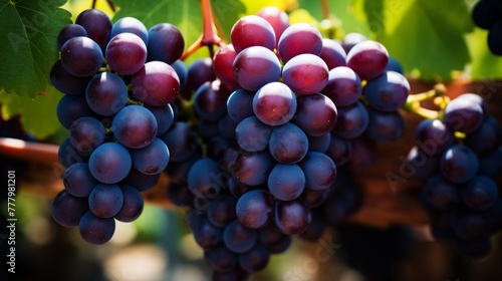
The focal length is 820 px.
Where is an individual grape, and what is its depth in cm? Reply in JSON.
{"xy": [256, 67], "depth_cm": 34.3}
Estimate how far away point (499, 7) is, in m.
0.411
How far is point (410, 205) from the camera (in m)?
0.478
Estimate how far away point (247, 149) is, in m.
0.347
